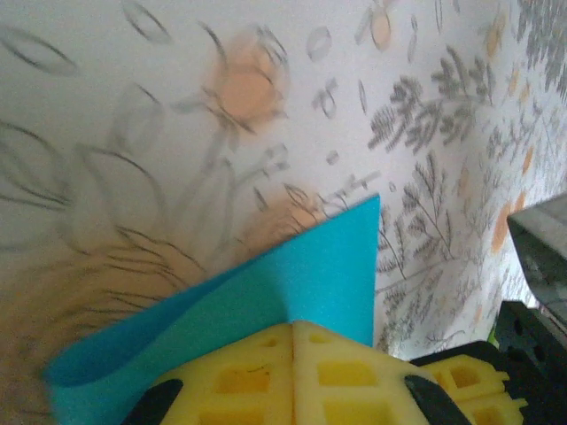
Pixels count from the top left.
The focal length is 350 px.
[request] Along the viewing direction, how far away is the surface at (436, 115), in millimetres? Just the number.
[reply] 128
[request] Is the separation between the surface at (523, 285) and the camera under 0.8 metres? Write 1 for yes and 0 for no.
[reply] 1
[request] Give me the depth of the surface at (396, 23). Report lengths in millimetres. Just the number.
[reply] 97
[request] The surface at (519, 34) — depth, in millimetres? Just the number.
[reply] 172
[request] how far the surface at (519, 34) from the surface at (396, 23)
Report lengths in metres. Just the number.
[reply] 0.12
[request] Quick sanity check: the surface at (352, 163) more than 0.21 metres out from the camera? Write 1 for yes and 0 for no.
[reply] 0
